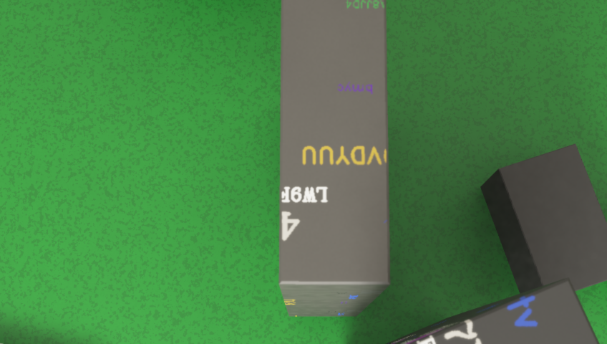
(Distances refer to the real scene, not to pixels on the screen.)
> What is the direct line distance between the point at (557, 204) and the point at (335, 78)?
18.1 centimeters.
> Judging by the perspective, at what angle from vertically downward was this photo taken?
12°.
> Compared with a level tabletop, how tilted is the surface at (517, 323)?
0°.
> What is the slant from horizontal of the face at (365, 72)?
0°.
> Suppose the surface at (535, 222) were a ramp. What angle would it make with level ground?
0°.
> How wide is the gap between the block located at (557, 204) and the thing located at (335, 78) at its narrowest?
6.4 centimeters.
